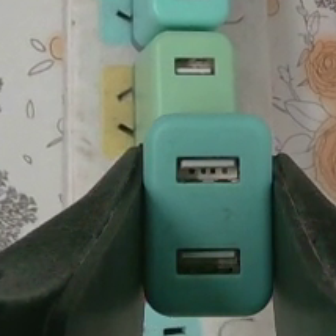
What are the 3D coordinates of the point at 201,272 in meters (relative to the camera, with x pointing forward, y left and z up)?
(0.124, -0.007, -0.020)

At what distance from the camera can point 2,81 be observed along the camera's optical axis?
0.810 feet

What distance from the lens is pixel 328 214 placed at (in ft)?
0.33

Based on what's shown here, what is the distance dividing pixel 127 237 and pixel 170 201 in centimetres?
2.9

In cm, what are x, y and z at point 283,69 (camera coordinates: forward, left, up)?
(26.8, -5.1, 4.4)

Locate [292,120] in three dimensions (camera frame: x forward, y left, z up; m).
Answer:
(0.268, -0.055, 0.021)

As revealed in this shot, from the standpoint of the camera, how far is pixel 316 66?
272 millimetres

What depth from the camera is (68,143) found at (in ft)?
0.73

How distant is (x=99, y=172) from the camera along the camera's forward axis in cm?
22.2

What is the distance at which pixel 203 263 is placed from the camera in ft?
0.41

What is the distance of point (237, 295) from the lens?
12.5 cm

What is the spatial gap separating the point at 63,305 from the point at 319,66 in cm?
23.5

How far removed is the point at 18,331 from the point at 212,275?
0.256ft

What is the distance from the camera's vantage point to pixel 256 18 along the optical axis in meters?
0.23

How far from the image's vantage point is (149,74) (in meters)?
0.19

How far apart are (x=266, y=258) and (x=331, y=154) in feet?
0.52
